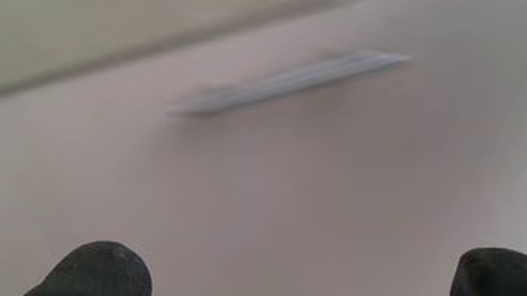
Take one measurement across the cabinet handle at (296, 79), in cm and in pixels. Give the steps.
Real size ≈ 16.2 cm
Opposite edges: (174, 112), (394, 53)
Size in pixels = √((394 − 174)² + (112 − 53)²) = 228 px
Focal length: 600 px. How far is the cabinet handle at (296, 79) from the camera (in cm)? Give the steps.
Distance from the camera = focal length × real size ÷ size in pixels = 600 × 16.2 ÷ 228 = 42.6 cm
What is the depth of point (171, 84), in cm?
40.2
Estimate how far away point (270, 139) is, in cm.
43.3
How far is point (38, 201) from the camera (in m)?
0.419
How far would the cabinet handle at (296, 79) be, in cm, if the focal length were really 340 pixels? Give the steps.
Distance from the camera = focal length × real size ÷ size in pixels = 340 × 16.2 ÷ 228 = 24.2 cm
